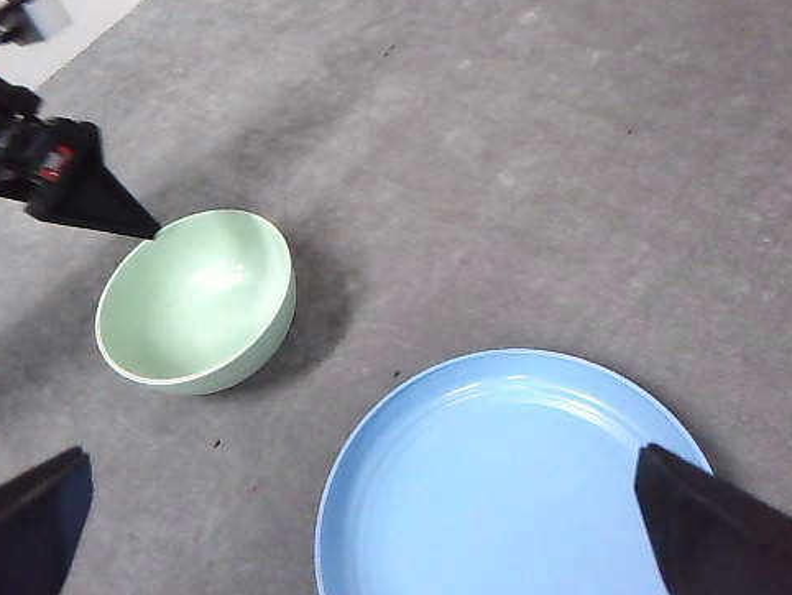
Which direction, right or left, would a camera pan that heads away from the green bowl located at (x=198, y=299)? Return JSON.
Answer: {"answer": "right"}
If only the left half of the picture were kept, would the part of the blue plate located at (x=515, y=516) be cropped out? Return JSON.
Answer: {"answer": "yes"}
